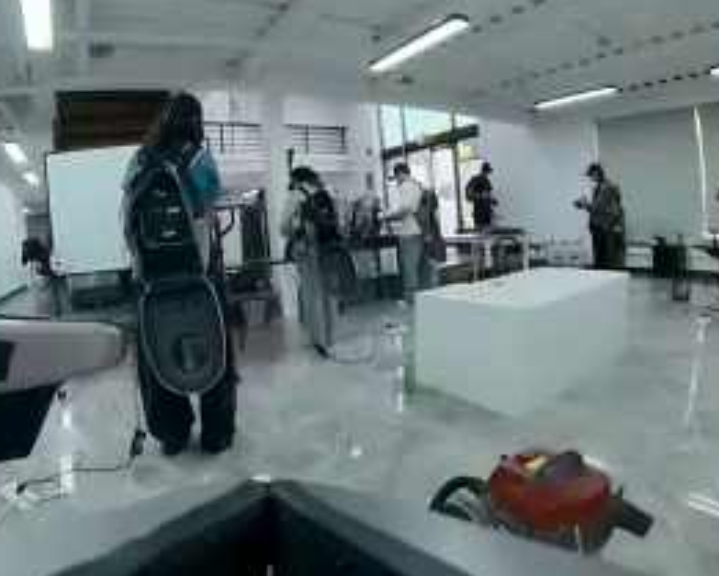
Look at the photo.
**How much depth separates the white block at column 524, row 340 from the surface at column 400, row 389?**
About 0.52 metres further away.

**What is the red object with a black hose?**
A vacuum cleaner

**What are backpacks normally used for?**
Carrying things on your back

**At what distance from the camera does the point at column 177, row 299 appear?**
That's 1.60 metres.

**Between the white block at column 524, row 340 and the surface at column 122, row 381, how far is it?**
roughly 2.67 metres

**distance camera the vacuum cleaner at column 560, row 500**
Somewhere near 0.82 metres.

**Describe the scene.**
Several people, some wearing backpacks, stand around a bright room with a shiny grey floor. A large white rectangular block sits in the middle, and a red machine with a black hose is on the floor nearby. Tables, windows and ceiling lights are visible in the background.

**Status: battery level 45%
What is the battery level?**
The battery level is 45%.

